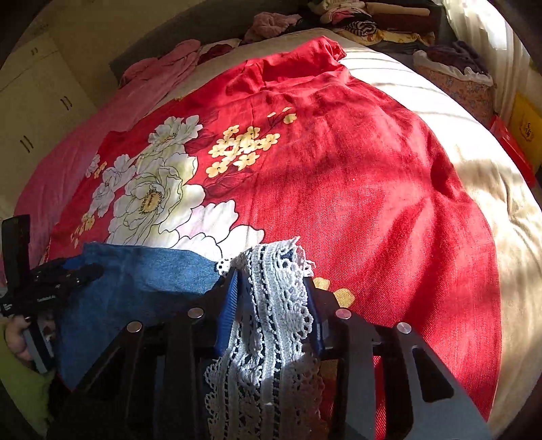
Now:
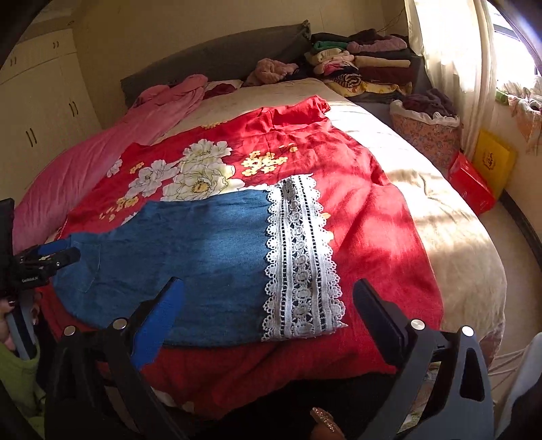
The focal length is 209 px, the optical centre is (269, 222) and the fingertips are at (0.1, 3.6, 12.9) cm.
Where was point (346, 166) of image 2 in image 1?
[390, 157]
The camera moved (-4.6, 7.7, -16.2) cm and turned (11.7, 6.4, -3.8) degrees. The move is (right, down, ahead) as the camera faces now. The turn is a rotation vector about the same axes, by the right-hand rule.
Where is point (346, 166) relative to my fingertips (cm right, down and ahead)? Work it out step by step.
In image 1: (390, 157)
Lens distortion: noticeable, but triangulation still works here
Without the rotation = (390, 157) rotated by (-11.7, -6.4, 3.8) degrees = (359, 210)
Parallax in y = 210 - 166 = 44 px
Pixels from centre = 210 - 222 = -12 px
Depth = (focal length × move down - pixels from centre × move ahead) / parallax = (209 × 7.7 - (-12) × (-16.2)) / 44 = (1609.3 - 194.4) / 44 = 1414.9 / 44 = 32.2 cm
Right of the camera ≈ 12.9 cm
Down from the camera ≈ -9.4 cm
Offset = (right, down, depth) - fingertips = (12.9, -9.4, 32.2) - (0.1, 3.6, 12.9) = (12.8, -13.0, 19.3) cm
If I closed now, would that point be between the fingertips? no
